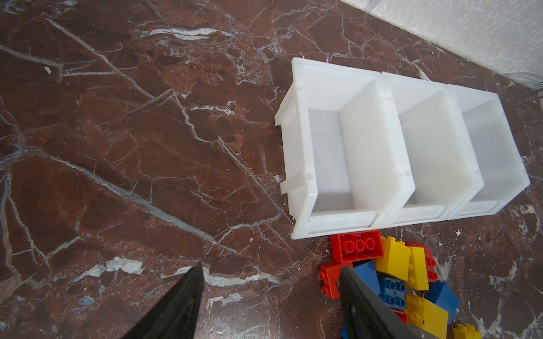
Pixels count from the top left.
Q: For a person standing where the camera is and facing the same way, which hand, left or right, is nearer to the yellow brick at pixel (427, 315)? Answer in JSON.
A: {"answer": "right"}
Q: Which horizontal direction in the image must a gripper holding the red lego at pixel (355, 246) go to deliver it to the blue brick at pixel (440, 294), left or right? Answer in JSON.
A: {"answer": "right"}
Q: Of the gripper's left or right sides in the wrist camera view, which one lacks the blue brick at pixel (440, 294)? Answer in JSON.
A: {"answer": "left"}
Q: If the yellow brick at pixel (427, 315) were nudged away from the picture's centre line, which way would it travel, right or left? Answer in JSON.
A: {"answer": "right"}
